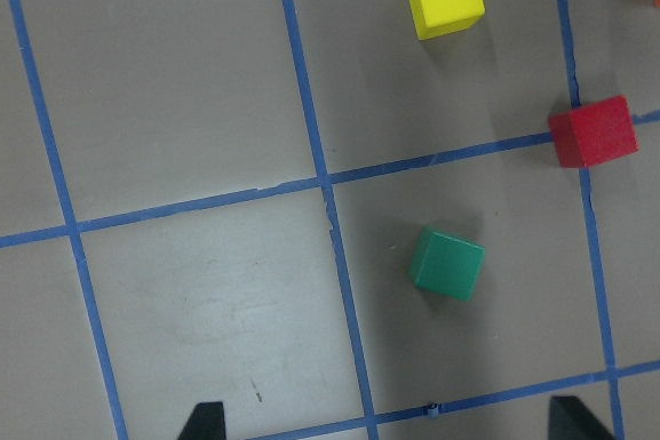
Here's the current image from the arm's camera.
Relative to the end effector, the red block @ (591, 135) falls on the right.
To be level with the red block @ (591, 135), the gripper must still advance 29 cm.
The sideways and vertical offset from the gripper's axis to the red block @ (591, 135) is 19 cm to the right and 10 cm up.
